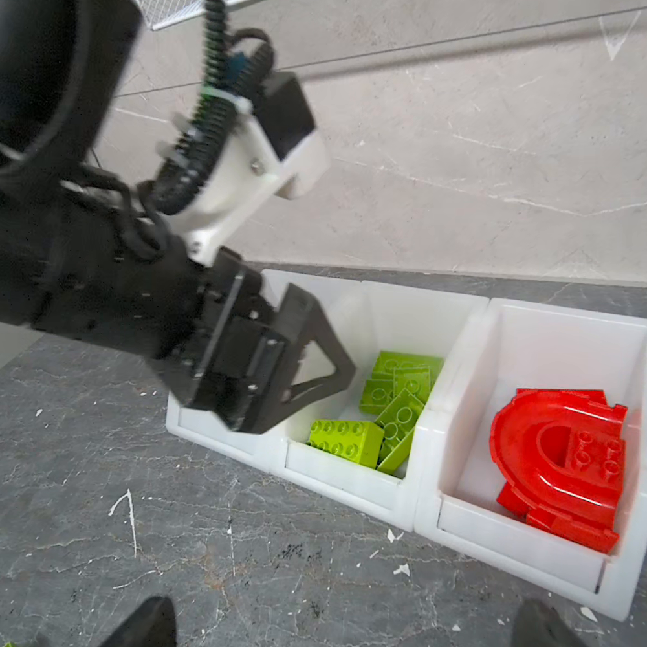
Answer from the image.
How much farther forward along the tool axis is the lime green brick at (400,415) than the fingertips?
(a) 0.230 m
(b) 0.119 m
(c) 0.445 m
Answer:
a
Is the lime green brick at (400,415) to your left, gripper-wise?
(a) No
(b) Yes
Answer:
a
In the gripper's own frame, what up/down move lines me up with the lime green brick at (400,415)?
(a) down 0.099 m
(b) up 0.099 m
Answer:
a
